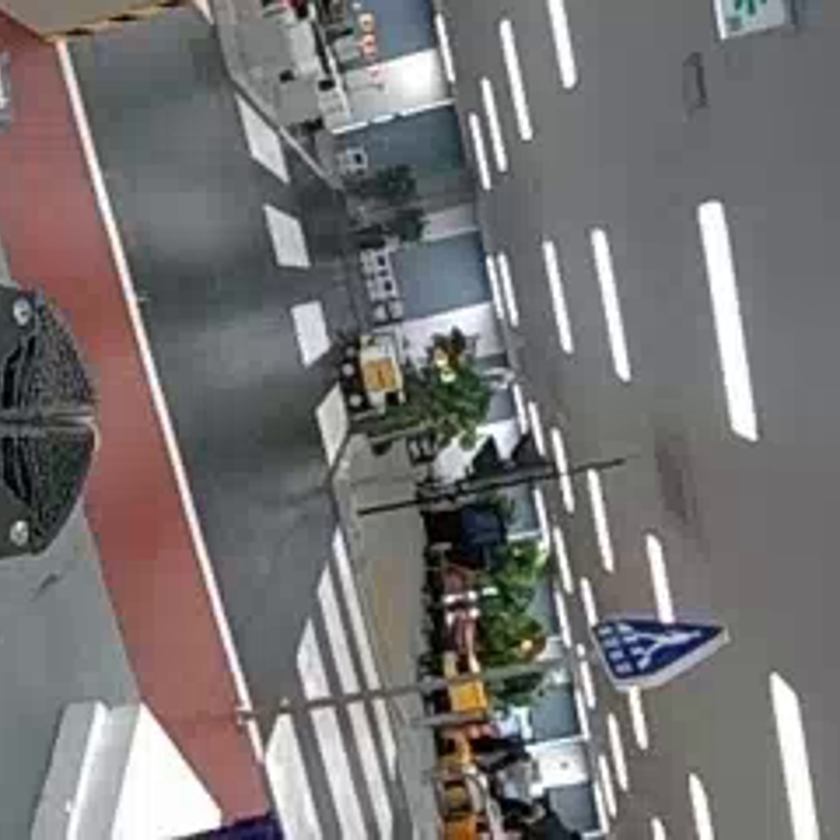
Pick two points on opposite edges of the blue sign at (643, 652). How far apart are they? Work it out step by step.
True size ≈ 41.0 cm
Edges: (600, 652), (712, 652)
Size in the image = 712 - 600 = 112 px
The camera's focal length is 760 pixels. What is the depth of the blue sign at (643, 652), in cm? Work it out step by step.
Depth = focal length · true size / size in the image = 760 · 41.0 / 112 = 278.2 cm
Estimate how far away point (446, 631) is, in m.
11.81
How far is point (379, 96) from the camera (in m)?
11.71
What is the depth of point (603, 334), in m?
7.11
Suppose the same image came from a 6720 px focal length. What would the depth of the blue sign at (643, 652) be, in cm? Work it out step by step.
Depth = focal length · true size / size in the image = 6720 · 41.0 / 112 = 2460.0 cm
